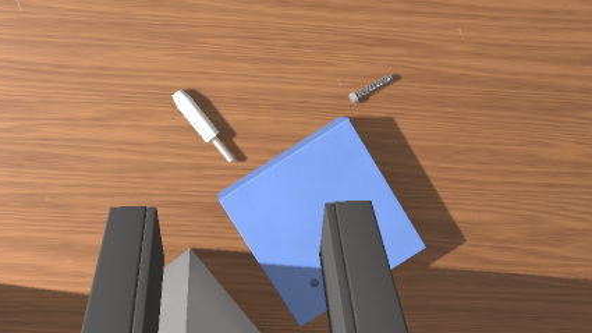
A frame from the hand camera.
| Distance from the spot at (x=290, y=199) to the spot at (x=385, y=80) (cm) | 9 |
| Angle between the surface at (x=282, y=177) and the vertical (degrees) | 90 |
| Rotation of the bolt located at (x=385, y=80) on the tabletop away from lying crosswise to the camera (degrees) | 29 |
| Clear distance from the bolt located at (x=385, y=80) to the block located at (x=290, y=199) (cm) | 1 |
